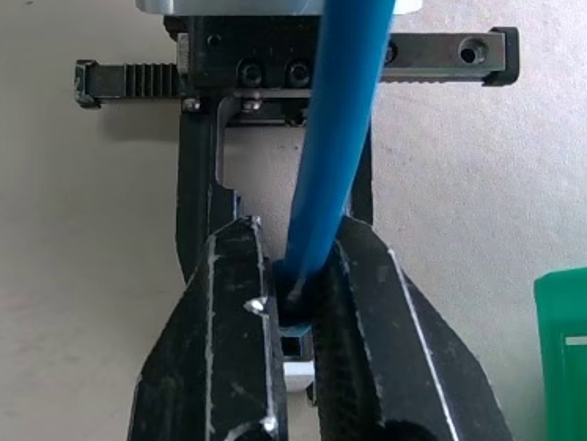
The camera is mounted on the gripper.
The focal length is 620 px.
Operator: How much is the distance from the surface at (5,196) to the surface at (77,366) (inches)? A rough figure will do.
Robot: Around 2 inches, point to point.
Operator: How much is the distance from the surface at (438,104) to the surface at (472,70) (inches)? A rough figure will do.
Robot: Around 2 inches, point to point.
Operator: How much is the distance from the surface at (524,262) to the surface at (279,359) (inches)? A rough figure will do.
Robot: Around 5 inches, point to point.
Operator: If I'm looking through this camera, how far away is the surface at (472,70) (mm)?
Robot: The depth is 152 millimetres.
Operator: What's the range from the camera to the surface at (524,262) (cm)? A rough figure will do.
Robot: The depth is 18 centimetres.
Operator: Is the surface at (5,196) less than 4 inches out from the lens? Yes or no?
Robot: no
